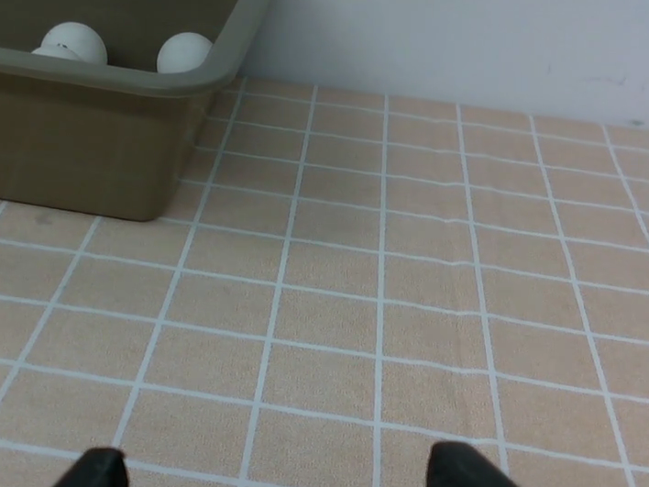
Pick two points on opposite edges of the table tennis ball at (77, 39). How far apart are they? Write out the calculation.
Real span ≈ 3.5 cm
Opposite edges: (50, 30), (105, 50)
Apparent span = √((105 − 50)² + (50 − 30)²) = 59 px
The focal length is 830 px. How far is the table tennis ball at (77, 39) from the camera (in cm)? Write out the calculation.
Depth = focal length × real span ÷ apparent span = 830 × 3.5 ÷ 59 = 49.2 cm
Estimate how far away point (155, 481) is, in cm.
29.0
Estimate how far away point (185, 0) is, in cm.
52.1
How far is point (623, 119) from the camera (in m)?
0.564
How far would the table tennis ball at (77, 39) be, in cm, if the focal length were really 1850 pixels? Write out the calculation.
Depth = focal length × real span ÷ apparent span = 1850 × 3.5 ÷ 59 = 109.7 cm
